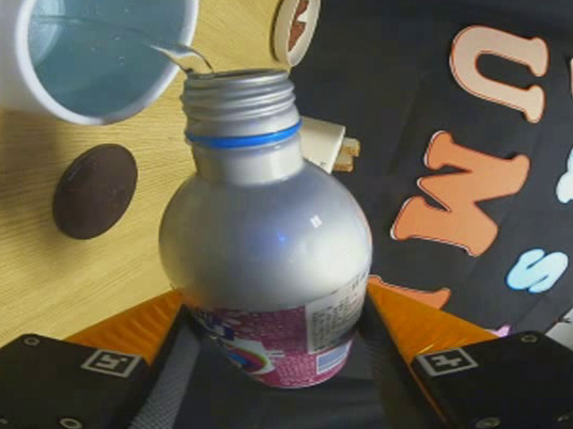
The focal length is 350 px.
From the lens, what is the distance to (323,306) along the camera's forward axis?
4.18 inches

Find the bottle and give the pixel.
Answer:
(262,236)

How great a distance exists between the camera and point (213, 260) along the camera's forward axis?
0.097 metres

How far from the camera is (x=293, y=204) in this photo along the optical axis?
0.313 feet

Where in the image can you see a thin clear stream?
(145, 42)

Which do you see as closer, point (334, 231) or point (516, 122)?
point (334, 231)

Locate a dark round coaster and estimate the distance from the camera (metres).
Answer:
[95,191], 0.271 metres

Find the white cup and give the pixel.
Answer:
(79, 36)

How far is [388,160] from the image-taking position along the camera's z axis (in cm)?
83.1

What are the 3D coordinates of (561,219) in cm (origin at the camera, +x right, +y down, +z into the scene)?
(78.3, 6.4, 74.5)

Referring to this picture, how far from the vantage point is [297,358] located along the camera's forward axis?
0.126 metres

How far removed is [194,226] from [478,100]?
0.892m

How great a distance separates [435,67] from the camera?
29.48 inches

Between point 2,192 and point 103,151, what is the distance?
0.109 metres

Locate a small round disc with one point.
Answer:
(296, 24)

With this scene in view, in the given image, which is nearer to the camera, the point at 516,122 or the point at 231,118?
the point at 231,118

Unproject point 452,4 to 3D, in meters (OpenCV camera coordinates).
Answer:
(0.475, -0.629, 0.688)

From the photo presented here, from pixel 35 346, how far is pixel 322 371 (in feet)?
0.394

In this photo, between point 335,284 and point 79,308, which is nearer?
point 335,284

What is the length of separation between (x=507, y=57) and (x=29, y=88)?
3.297 ft

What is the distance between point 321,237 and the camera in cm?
9.7

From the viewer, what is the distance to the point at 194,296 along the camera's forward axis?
0.353 feet
